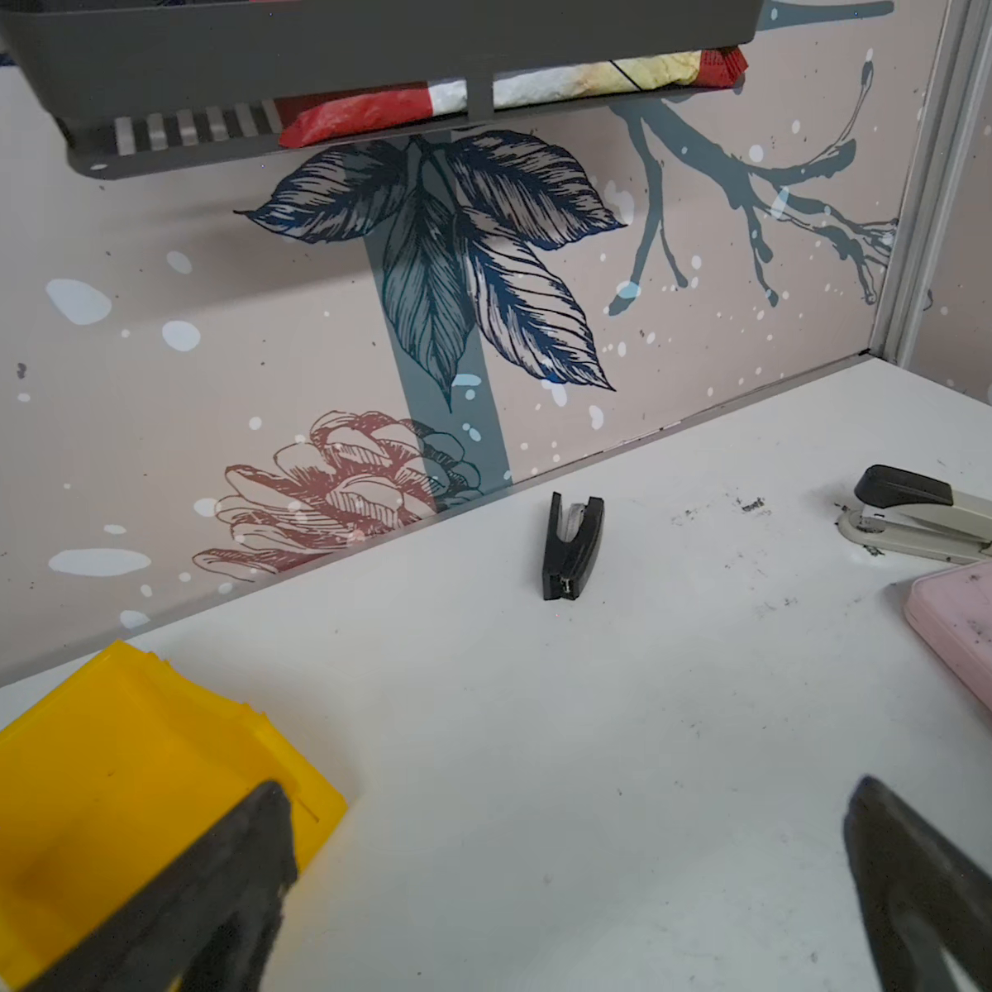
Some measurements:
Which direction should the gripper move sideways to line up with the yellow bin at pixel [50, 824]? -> Left.
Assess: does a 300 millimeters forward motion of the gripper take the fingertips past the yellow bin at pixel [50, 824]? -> Yes.
